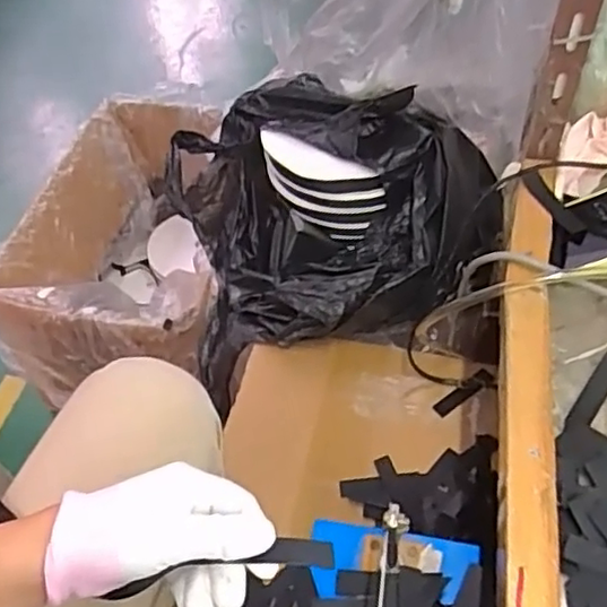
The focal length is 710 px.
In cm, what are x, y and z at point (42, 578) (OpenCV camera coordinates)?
(-13.6, 14.3, 36.6)

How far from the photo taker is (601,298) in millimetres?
526

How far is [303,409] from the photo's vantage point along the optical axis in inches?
27.60

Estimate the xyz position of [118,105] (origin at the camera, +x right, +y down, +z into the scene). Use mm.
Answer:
(-339, -362, 1286)

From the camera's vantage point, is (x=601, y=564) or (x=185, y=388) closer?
(x=601, y=564)

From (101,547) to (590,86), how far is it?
51.8 cm

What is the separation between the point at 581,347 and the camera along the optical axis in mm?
503

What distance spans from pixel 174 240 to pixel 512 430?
1.005 metres

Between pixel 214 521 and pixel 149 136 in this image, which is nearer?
pixel 214 521

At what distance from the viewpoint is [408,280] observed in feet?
2.297

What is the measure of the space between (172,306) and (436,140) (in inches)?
17.09

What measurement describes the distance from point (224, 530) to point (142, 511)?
0.152 feet

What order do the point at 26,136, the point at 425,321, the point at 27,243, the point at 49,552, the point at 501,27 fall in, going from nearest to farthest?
the point at 49,552
the point at 425,321
the point at 501,27
the point at 27,243
the point at 26,136

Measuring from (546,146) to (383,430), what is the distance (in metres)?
0.294

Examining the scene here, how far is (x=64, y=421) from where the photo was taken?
55.8cm

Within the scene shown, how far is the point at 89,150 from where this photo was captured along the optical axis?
127.3 cm

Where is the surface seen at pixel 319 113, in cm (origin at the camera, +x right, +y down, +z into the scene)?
(1.8, -21.8, 80.9)

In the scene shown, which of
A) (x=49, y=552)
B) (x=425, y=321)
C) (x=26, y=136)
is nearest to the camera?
(x=49, y=552)

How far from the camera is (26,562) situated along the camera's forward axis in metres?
0.364

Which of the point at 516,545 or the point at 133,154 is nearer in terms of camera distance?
the point at 516,545

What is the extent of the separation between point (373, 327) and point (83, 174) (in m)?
0.721

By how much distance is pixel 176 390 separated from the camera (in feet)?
1.919

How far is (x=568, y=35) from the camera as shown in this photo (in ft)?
1.666
